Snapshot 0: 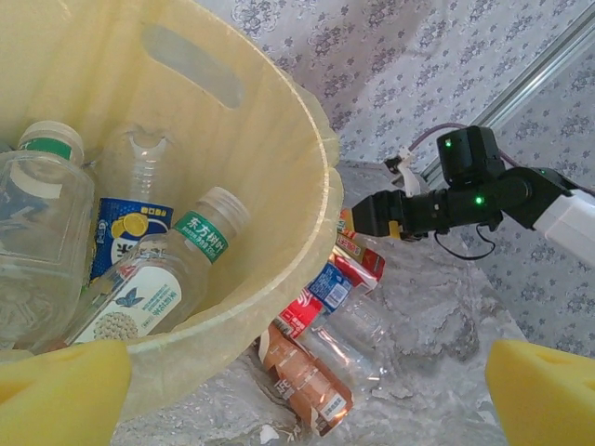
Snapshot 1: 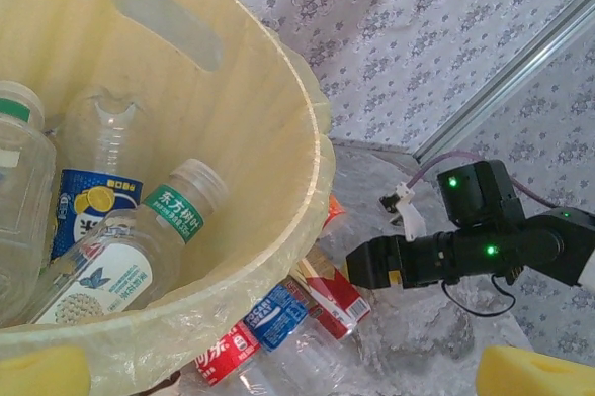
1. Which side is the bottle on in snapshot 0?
left
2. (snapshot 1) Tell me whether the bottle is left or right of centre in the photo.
left
